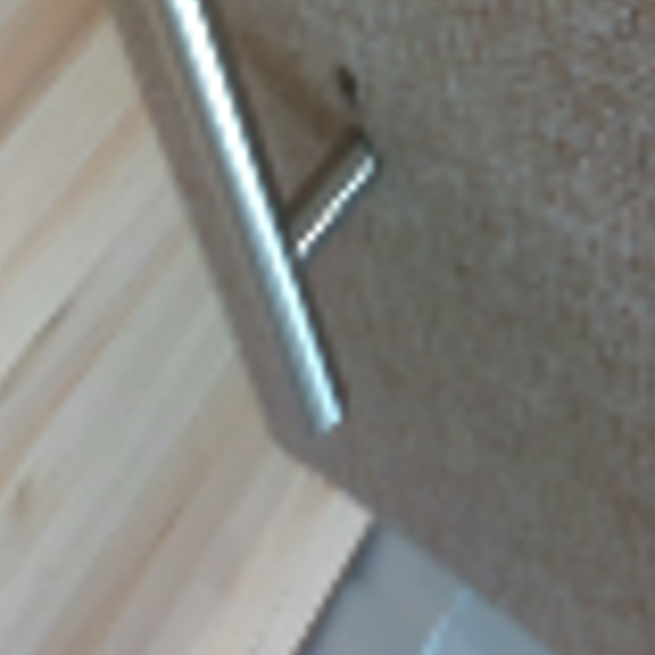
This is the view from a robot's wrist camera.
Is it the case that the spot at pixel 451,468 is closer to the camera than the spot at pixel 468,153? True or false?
False.

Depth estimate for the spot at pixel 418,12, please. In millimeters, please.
Approximately 196 mm.

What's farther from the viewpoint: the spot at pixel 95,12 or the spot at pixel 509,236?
The spot at pixel 95,12.

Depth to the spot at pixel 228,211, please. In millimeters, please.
Approximately 214 mm.

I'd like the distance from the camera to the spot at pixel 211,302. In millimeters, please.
Approximately 642 mm.

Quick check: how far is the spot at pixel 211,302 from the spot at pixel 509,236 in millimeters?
Approximately 448 mm.

